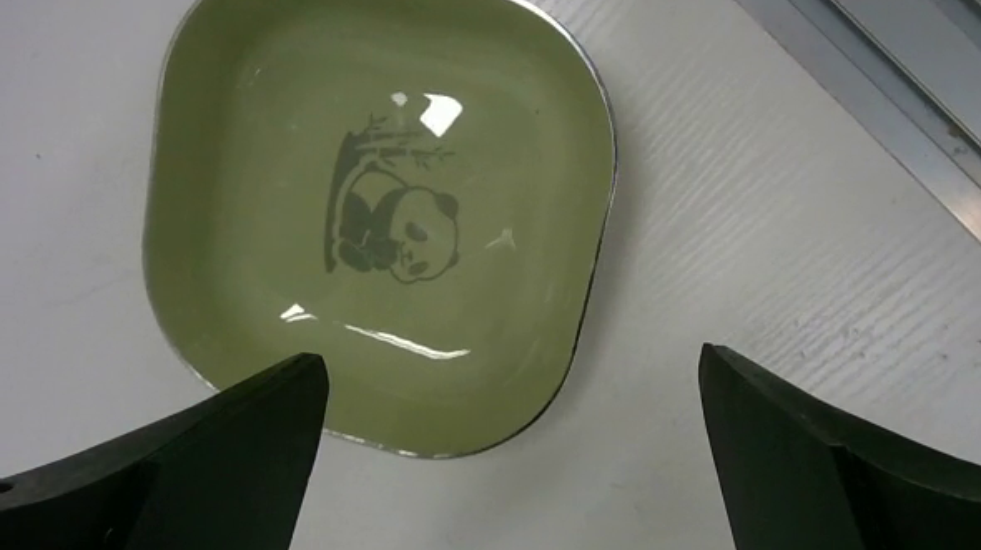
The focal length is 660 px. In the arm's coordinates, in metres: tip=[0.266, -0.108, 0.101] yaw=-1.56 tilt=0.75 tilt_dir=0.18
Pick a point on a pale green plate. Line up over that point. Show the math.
Pale green plate: pixel (383, 173)
Going straight down, the gripper lands at: (553, 310)
Offset right in the image: about -0.061 m
Offset up in the image: about 0.046 m
Image right, in the arm's axes = (cos(yaw), sin(yaw)) = (cos(-1.56), sin(-1.56)) = (0.011, -1.000)
Image up, in the arm's axes = (-sin(yaw), cos(yaw)) = (1.000, 0.011)
Move = offset right * image right + offset up * image up = -0.061 * (0.011, -1.000) + 0.046 * (1.000, 0.011) = (0.045, 0.062) m
Target = tip + move = (0.266, -0.108) + (0.045, 0.062) = (0.311, -0.046) m
Distance to move = sqrt(0.045^2 + 0.062^2) = 0.077 m
Lined up before moving (within 0.02 m)? 0.077 >= 0.02, so no
